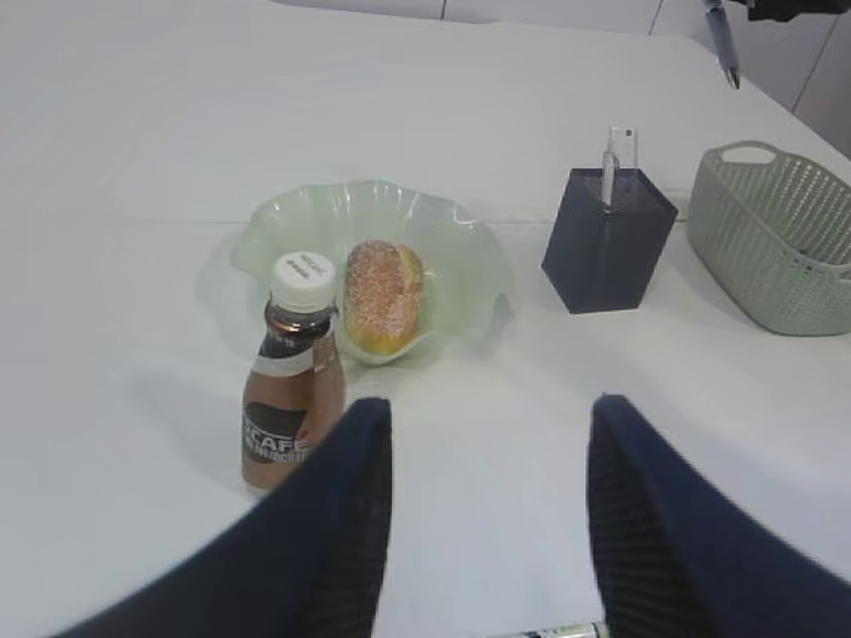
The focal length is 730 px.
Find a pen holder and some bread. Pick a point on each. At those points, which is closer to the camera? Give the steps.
Pen holder: pixel (604, 249), depth: about 61.6 cm
Bread: pixel (385, 272), depth: about 54.9 cm
Depths: 54.9 < 61.6
Closer to the camera: bread
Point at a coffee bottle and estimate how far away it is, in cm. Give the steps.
Position in the image: (292, 403)
Opposite edges: (252, 371), (342, 371)
Size in pixels = 342 - 252 = 90 px
True size: about 4.8 cm
Distance from the camera = focal length * true size / size in pixels = 730 * 4.8 / 90 = 38.9 cm
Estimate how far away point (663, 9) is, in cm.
134.5
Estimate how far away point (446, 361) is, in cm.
57.5
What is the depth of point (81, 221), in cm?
63.2
